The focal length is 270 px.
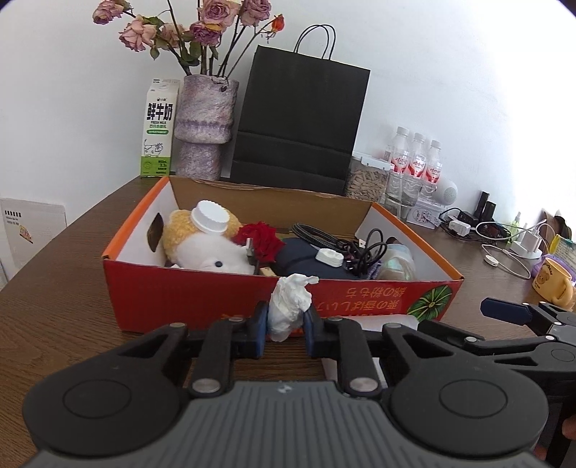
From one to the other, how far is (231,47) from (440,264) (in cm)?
52.2

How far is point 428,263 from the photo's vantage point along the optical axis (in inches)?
11.42

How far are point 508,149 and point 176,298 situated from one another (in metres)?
1.078

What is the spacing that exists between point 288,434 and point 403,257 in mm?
277

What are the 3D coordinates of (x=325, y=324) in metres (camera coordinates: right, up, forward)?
(0.016, -0.034, 0.104)

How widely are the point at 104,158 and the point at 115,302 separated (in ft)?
2.142

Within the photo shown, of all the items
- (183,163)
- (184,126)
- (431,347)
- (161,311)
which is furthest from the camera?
(183,163)

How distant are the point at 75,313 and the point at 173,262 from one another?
0.382 ft

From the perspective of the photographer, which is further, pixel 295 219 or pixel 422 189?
pixel 422 189

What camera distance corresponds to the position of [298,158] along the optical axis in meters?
0.564

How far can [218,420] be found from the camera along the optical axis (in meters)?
0.046

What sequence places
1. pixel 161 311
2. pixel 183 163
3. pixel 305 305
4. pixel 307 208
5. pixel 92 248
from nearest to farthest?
pixel 305 305 < pixel 161 311 < pixel 92 248 < pixel 307 208 < pixel 183 163

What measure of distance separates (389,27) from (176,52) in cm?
54.5

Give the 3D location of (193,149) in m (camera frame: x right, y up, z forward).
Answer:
(-0.201, 0.199, 0.539)

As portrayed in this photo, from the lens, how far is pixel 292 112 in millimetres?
524

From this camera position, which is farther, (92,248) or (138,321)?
(92,248)

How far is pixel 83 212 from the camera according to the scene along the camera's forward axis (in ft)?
2.220

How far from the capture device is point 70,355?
0.481ft

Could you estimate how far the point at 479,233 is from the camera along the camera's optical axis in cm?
66.0

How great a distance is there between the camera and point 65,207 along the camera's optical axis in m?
0.659

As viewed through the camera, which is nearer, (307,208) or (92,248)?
(92,248)

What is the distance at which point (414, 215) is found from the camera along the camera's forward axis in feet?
2.034

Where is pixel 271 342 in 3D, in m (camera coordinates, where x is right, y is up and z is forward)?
(-0.012, -0.086, 0.217)
